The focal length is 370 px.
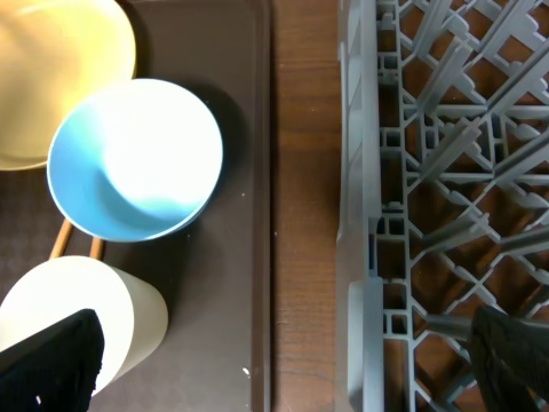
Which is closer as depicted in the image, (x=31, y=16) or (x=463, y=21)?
(x=463, y=21)

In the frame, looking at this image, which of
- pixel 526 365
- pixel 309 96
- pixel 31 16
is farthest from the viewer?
pixel 31 16

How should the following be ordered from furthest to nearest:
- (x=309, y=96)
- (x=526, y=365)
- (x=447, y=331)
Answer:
(x=309, y=96)
(x=447, y=331)
(x=526, y=365)

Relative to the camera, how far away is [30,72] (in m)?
0.33

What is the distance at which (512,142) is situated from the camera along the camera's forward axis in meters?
0.27

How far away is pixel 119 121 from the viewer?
0.907 ft

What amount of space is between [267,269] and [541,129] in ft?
0.75

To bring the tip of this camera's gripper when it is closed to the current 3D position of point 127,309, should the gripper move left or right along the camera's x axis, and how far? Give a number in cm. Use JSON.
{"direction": "left", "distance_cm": 7.8}

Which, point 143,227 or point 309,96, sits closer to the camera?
point 143,227

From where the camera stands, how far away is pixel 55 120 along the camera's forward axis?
319 millimetres

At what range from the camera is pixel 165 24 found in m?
0.34

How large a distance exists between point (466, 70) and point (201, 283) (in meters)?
0.27

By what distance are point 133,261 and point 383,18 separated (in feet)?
0.91

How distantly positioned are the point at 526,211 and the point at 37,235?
373 millimetres

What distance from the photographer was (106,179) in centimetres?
28.4

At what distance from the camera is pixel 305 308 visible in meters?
0.27

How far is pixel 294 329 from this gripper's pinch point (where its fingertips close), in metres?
0.18

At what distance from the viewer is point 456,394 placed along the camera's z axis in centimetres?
23.5

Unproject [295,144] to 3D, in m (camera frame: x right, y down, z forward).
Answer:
(0.017, -0.049, 0.297)

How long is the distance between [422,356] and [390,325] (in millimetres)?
33

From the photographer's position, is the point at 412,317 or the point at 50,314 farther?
the point at 412,317

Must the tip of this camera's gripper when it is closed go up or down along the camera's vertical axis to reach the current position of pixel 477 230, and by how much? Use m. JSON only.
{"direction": "up", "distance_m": 0.022}

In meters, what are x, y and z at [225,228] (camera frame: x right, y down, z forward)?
(-0.037, 0.017, 0.285)

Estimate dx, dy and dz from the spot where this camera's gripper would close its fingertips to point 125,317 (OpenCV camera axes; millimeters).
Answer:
(-79, 24, 100)

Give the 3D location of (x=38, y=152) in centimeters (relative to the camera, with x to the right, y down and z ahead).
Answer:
(-19.9, -4.5, 31.2)

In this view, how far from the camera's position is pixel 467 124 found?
0.20 m

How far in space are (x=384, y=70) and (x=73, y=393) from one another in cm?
28.3
